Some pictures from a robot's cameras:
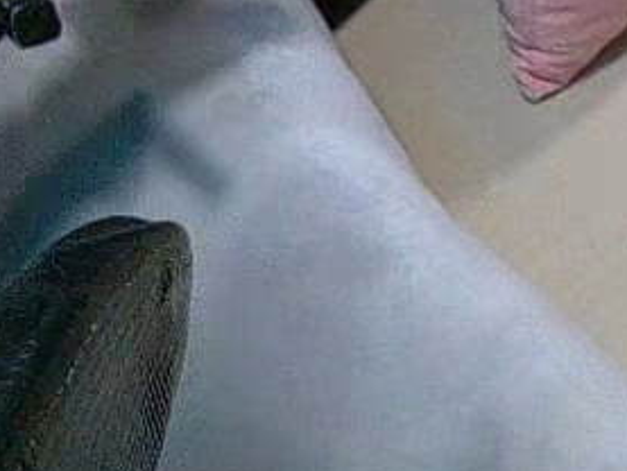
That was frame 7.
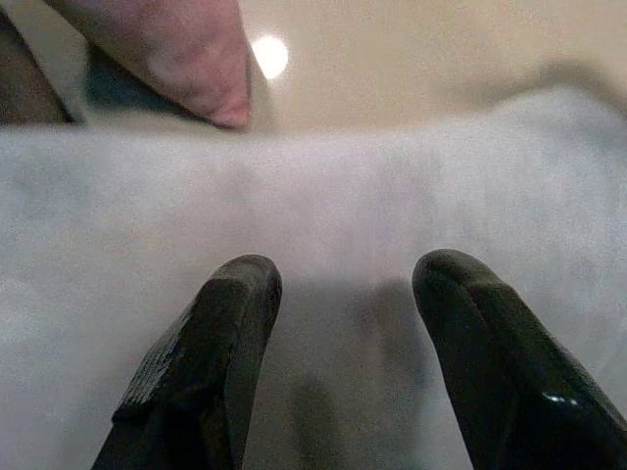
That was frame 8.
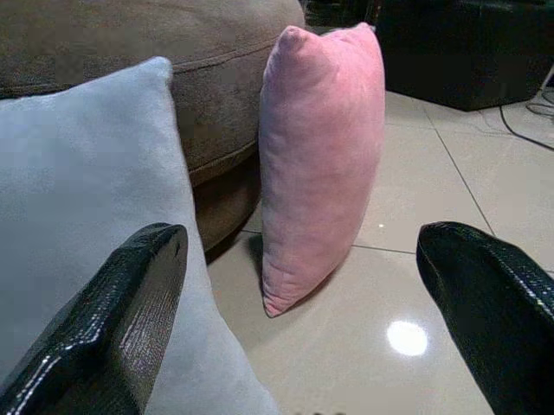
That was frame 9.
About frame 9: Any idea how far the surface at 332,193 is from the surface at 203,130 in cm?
17.2 cm.
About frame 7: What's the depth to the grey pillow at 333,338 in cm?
34.5 cm.
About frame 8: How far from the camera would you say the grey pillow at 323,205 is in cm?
14.4 cm.
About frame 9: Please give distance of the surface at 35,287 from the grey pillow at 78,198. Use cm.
5.5 cm.
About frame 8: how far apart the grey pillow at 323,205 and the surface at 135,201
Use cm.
6.7 cm.
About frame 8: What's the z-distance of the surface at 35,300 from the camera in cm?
13.2 cm.
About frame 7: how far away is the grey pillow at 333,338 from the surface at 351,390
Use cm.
2.0 cm.
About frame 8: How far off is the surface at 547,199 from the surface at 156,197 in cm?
15.1 cm.
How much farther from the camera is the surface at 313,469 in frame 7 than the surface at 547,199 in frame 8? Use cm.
17.8 cm.
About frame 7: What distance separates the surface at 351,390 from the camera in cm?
33.7 cm.
